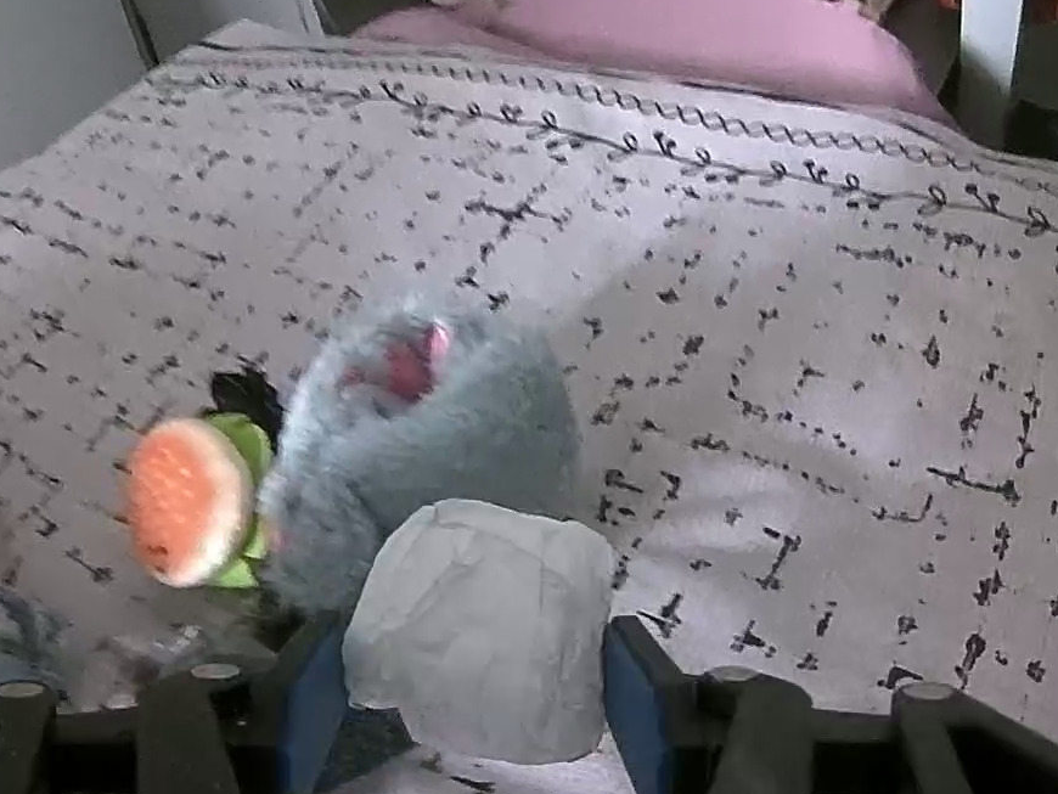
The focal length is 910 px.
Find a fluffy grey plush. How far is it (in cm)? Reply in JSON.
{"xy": [434, 400], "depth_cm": 23.5}
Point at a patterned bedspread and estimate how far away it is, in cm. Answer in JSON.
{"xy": [921, 406], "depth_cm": 27.2}
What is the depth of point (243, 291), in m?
0.383
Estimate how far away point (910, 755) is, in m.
0.074
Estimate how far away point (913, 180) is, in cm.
33.9
